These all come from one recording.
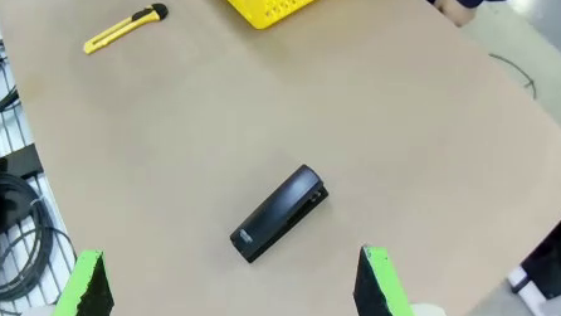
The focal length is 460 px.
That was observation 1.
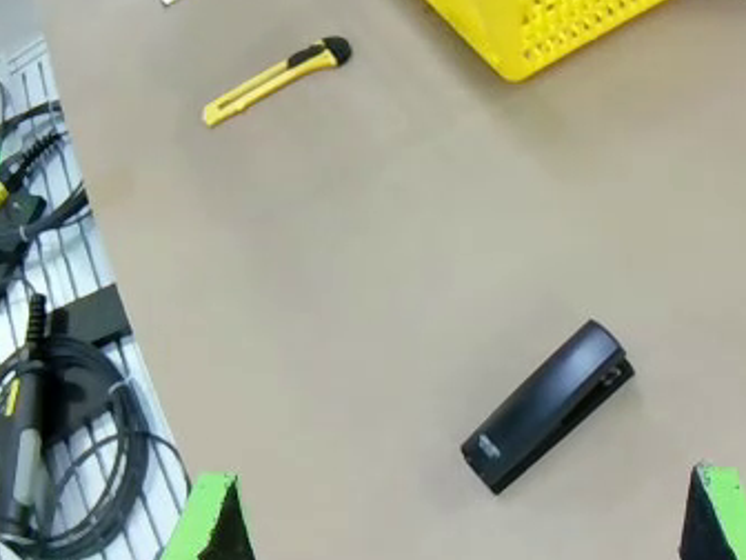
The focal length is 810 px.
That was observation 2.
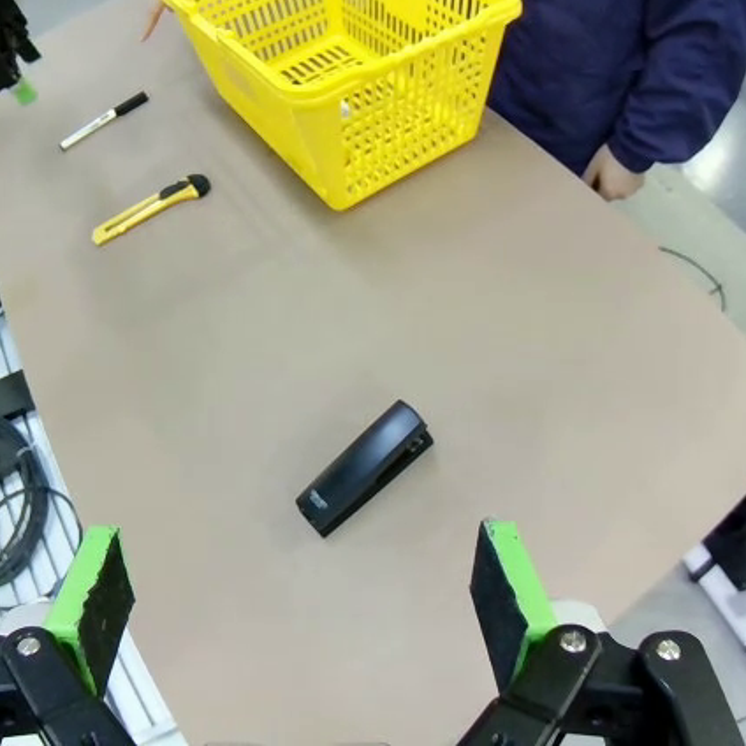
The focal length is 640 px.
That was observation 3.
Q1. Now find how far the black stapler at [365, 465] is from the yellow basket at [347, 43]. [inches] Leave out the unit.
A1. 23.1

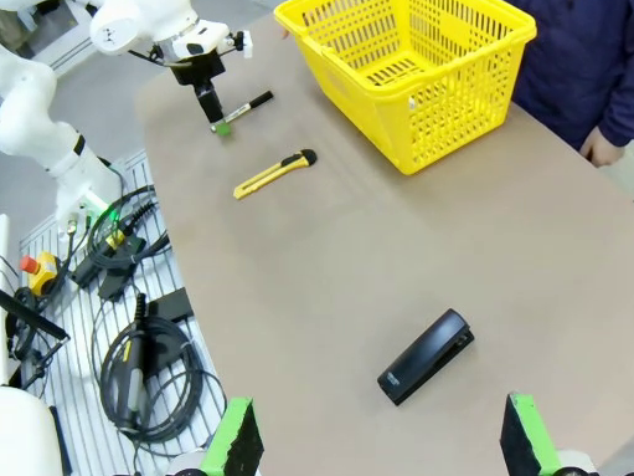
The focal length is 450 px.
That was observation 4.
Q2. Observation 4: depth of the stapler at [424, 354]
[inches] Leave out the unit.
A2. 18.1

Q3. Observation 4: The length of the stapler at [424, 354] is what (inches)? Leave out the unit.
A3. 4.4

